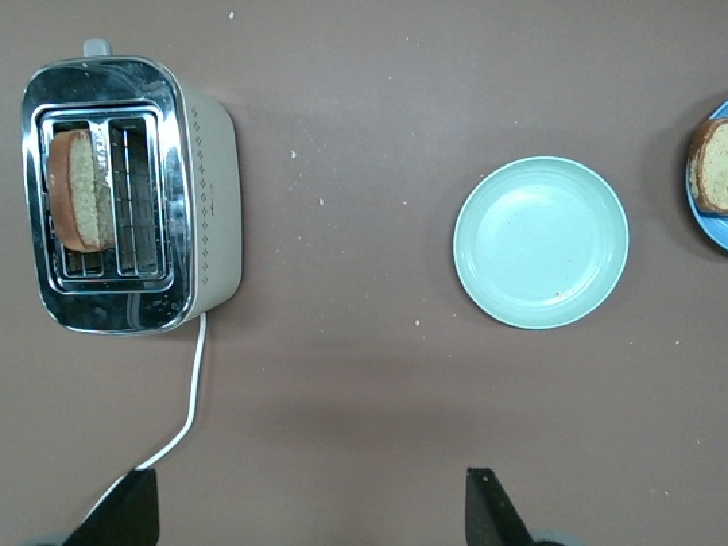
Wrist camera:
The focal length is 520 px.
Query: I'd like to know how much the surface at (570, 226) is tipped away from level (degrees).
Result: 3°
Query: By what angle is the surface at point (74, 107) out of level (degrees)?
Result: 2°
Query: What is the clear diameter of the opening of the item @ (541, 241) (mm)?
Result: 182 millimetres
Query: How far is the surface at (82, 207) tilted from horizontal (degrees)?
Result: 79°
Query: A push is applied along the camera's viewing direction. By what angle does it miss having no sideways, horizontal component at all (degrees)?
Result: 6°
